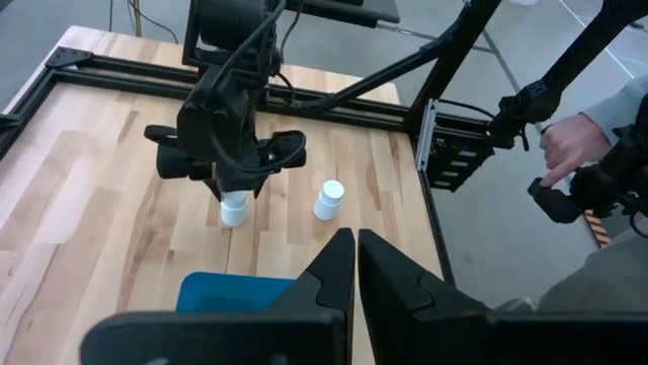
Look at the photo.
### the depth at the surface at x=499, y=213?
1.90 m

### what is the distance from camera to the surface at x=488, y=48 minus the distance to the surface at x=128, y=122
2.43 m

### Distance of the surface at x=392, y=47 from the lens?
2.71 m

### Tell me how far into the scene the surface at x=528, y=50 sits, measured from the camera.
3.29 m

